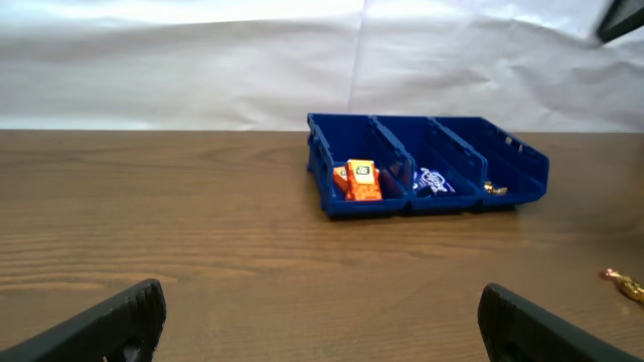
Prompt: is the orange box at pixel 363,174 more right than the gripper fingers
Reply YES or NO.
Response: YES

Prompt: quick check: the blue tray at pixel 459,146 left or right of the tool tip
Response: right

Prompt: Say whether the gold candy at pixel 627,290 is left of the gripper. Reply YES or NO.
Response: NO

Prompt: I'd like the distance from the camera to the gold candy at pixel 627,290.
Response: about 337 mm

